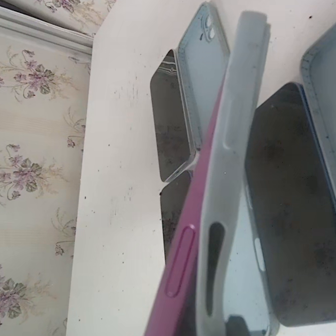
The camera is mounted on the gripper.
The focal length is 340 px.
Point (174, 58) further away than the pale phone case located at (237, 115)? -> yes
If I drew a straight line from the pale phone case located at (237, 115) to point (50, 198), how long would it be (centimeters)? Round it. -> 75 centimeters
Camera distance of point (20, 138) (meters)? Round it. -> 0.80 meters
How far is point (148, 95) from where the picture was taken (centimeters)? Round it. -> 49 centimeters
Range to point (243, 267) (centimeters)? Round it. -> 27 centimeters
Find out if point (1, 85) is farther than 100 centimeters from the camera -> no
